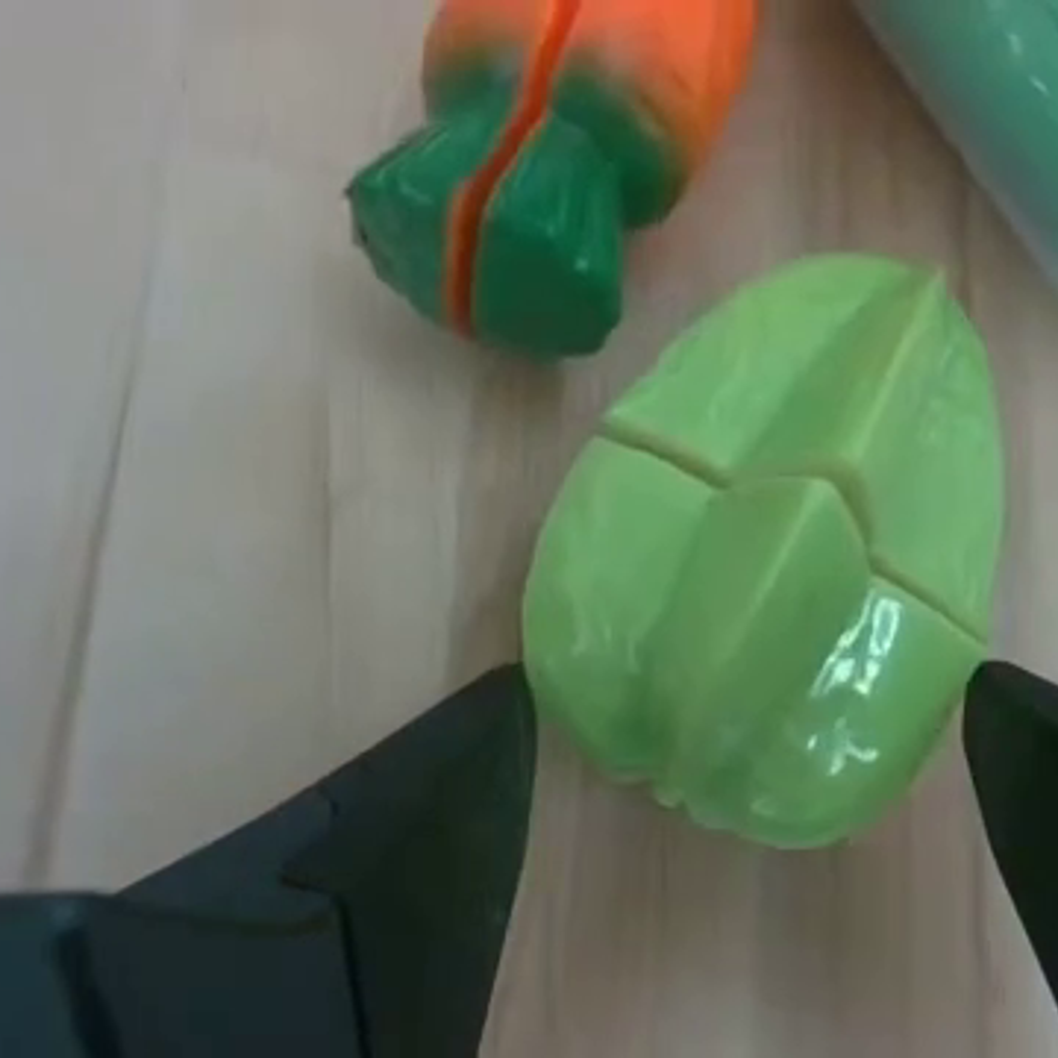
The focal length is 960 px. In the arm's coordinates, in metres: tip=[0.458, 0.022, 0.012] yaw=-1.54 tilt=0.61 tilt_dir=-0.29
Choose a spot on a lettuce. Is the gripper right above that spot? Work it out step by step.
Lettuce: pixel (774, 559)
Where the gripper would land: (755, 698)
Gap right in the picture ≈ -0.003 m
Gap up in the picture ≈ 0.014 m
Picture right, in the arm's axes = (cos(yaw), sin(yaw)) = (cos(-1.54), sin(-1.54)) = (0.031, -1.000)
Picture up, in the arm's axes = (-sin(yaw), cos(yaw)) = (1.000, 0.031)
Move = gap right * picture right + gap up * picture up = -0.003 * (0.031, -1.000) + 0.014 * (1.000, 0.031) = (0.014, 0.003) m
Goal = tip + move = (0.458, 0.022) + (0.014, 0.003) = (0.472, 0.025) m
Length of the move = sqrt(0.014^2 + 0.003^2) = 0.014 m
Lined up (within 0.02 m)? 0.014 < 0.02, so yes
